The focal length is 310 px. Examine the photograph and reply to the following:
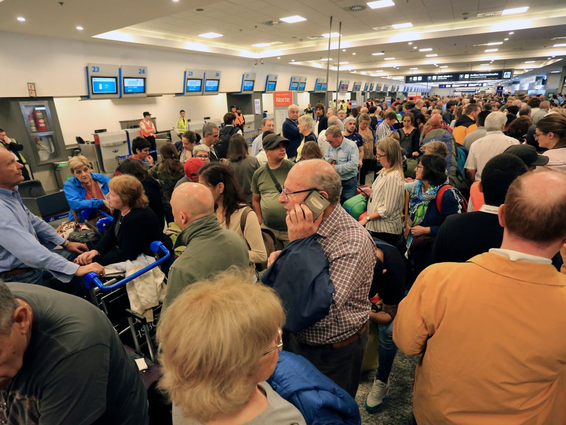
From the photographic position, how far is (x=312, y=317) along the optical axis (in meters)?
1.33

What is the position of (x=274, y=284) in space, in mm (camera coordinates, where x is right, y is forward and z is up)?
(-36, 1430, -332)

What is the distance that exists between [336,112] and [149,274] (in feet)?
26.0

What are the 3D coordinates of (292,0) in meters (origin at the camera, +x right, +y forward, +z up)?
(0.21, 6.84, 4.66)

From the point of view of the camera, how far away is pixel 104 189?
13.2 feet

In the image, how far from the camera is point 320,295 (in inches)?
52.0

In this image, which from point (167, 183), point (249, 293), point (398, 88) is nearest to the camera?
point (249, 293)

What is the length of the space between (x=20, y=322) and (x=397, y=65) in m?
22.7

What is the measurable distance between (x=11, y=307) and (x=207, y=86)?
13.4m

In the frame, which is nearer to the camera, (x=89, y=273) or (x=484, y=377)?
(x=484, y=377)

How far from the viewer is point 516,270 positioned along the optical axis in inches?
39.5

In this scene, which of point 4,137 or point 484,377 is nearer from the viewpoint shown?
point 484,377

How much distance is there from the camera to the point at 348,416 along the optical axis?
1.05m

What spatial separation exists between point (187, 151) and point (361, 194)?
3223 mm

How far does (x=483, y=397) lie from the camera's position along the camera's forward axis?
108 cm

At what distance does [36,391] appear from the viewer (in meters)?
1.07

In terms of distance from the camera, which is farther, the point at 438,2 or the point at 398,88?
the point at 398,88

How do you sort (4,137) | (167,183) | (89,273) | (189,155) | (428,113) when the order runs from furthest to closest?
(428,113) → (4,137) → (189,155) → (167,183) → (89,273)

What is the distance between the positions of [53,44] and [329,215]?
9818mm

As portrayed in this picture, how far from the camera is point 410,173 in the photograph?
4.63 metres

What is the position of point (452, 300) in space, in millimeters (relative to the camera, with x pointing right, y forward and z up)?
(600, 1089, -309)

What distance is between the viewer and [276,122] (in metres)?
8.21

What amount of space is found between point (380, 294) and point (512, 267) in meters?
0.94
